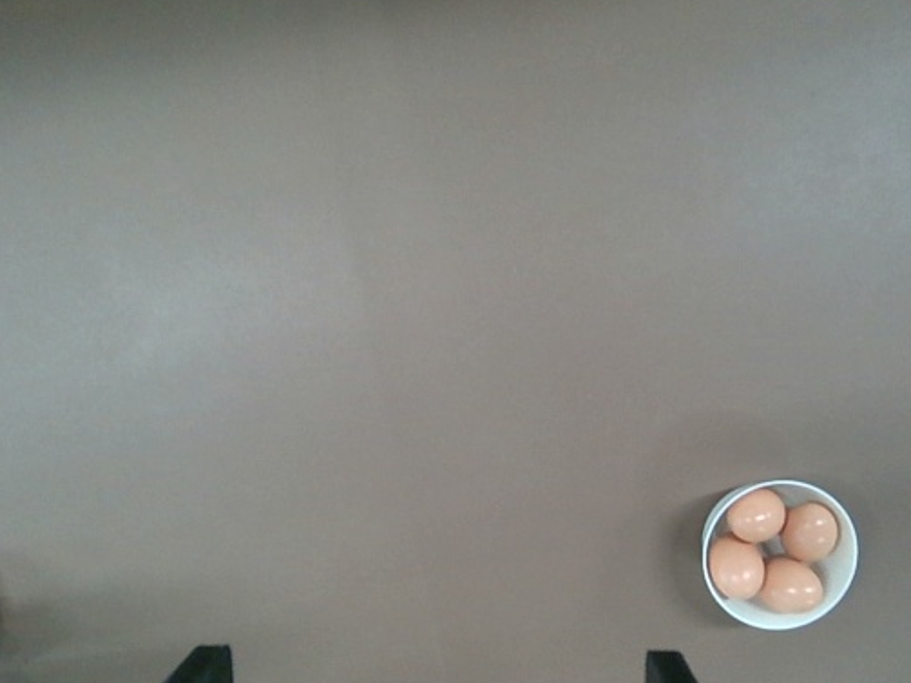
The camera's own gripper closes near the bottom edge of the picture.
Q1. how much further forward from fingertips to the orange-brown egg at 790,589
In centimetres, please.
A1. 34.7 centimeters.

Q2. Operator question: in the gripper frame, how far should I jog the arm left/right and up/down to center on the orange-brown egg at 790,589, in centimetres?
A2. 23.9 centimeters right, then 11.6 centimeters down.

